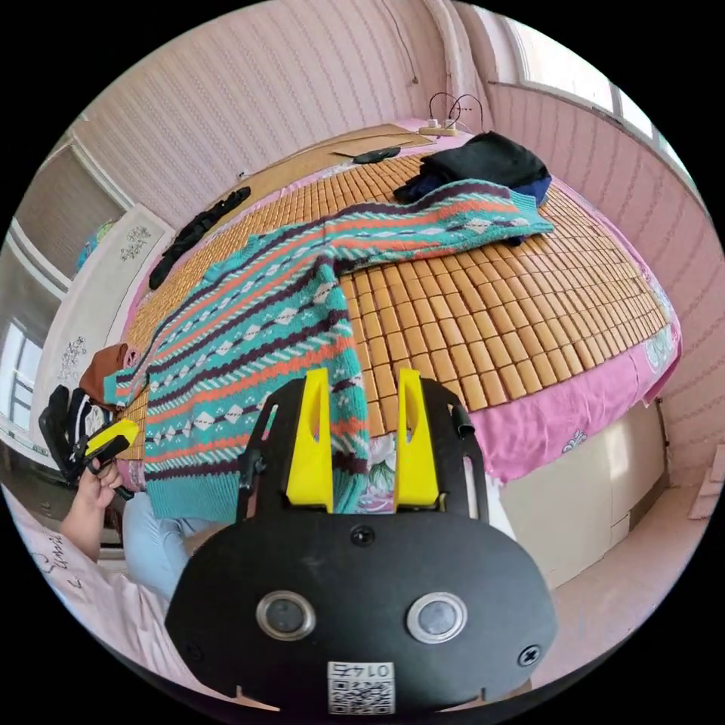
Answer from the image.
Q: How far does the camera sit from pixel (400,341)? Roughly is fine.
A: 253 millimeters
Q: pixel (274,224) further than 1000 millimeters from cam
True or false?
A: false
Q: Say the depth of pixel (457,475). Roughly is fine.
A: 62 millimeters
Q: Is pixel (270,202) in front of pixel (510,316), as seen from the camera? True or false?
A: false
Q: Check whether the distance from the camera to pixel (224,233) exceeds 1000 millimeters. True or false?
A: false
